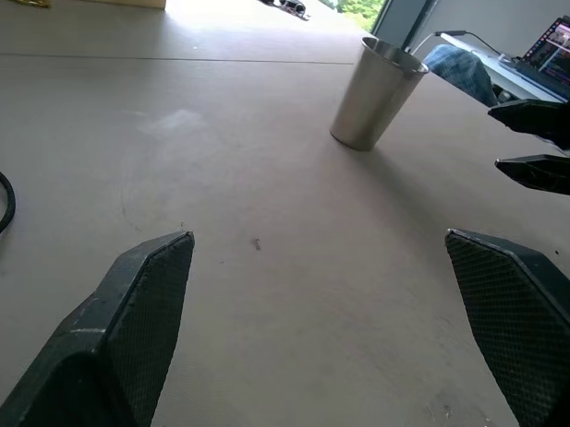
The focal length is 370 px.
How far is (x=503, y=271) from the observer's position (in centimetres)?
7.6

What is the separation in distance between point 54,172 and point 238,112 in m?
0.147

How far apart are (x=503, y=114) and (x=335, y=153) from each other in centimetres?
14.1

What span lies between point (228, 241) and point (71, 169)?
0.280 feet

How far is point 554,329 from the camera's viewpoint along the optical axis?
0.062 metres

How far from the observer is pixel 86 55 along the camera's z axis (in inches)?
10.26

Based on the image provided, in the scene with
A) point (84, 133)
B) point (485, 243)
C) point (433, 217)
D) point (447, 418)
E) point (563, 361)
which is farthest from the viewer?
point (433, 217)

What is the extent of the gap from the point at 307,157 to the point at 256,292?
13.6 centimetres

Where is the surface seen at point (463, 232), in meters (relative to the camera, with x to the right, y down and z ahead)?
(0.046, 0.005, 0.094)

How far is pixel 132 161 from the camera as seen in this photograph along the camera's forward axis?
0.654 ft

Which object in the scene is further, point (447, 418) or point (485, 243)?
point (447, 418)

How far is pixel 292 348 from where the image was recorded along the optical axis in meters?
0.151

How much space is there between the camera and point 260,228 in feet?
0.648

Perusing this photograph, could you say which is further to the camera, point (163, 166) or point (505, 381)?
point (163, 166)

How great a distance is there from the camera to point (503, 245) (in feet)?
0.264

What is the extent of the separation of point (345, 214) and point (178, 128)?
0.399ft

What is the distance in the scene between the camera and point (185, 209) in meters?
0.187

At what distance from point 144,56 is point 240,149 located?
127mm

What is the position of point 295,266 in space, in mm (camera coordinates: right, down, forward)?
(5, 27, 186)

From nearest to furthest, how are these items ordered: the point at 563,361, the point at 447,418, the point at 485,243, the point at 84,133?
the point at 563,361
the point at 485,243
the point at 447,418
the point at 84,133

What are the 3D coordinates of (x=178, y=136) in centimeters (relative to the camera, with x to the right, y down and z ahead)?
(-6.8, -4.9, 23.2)

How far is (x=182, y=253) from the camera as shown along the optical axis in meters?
0.092

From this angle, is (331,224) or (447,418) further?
(331,224)
